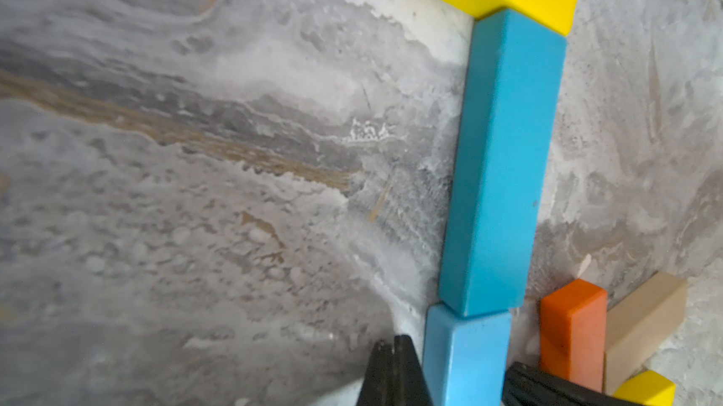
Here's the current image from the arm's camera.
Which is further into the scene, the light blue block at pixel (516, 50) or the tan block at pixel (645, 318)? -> the tan block
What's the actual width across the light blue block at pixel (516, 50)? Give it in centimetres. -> roughly 3.0 centimetres
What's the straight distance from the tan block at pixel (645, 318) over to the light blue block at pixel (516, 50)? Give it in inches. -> roughly 6.4 inches
